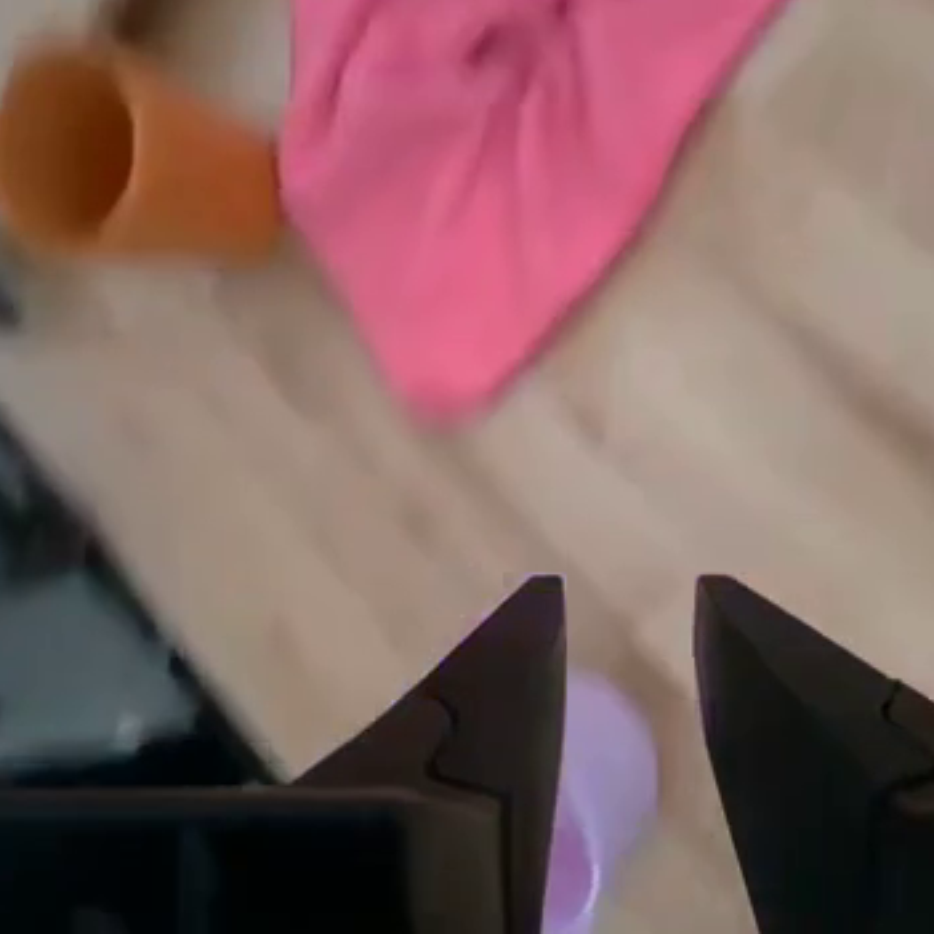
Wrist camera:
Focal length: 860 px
If this image is rotated 90 degrees clockwise, would the orange mug end up below or above the gripper? -> Above.
Is 'go left' good advice for getting the gripper to the orange mug, judging by the camera view? -> Yes.
